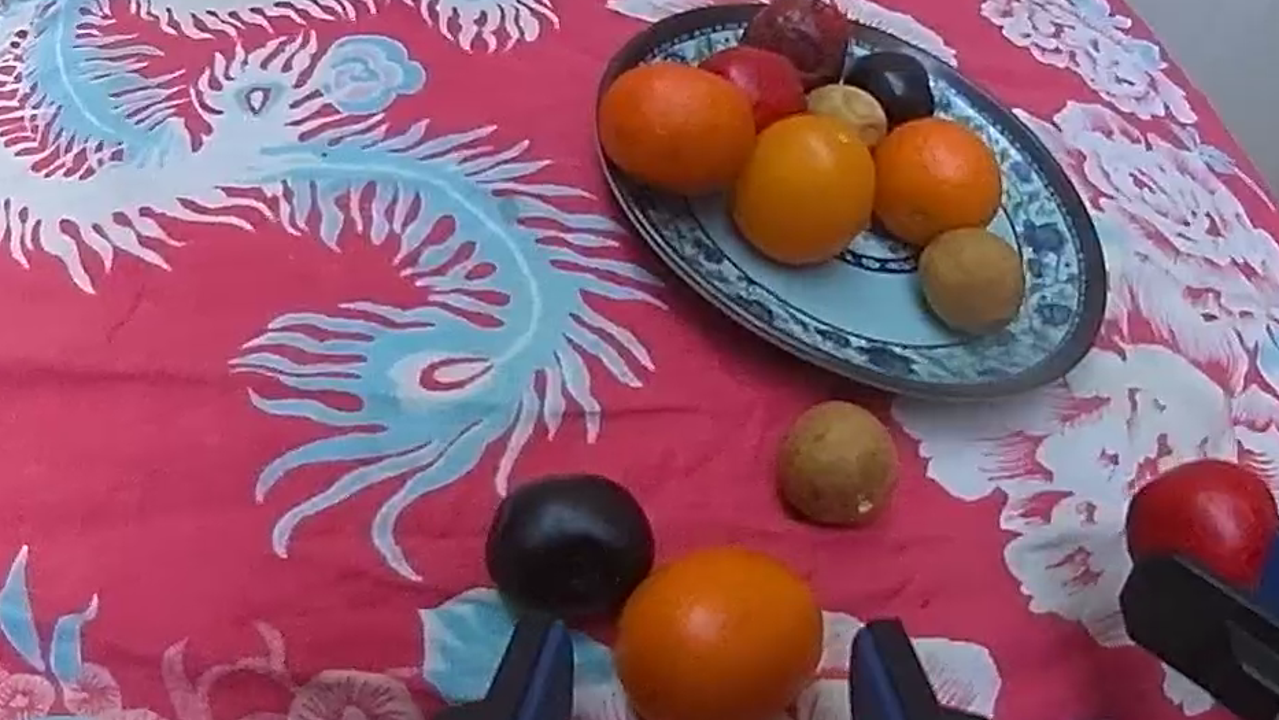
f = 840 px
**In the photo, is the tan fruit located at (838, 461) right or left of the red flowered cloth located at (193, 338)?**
Right.

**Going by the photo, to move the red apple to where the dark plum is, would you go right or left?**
Left.

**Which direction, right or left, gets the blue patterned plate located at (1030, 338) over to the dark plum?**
Left.

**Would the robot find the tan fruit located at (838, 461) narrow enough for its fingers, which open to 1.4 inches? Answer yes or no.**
Yes.

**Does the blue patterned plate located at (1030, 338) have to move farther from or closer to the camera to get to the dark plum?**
Closer.

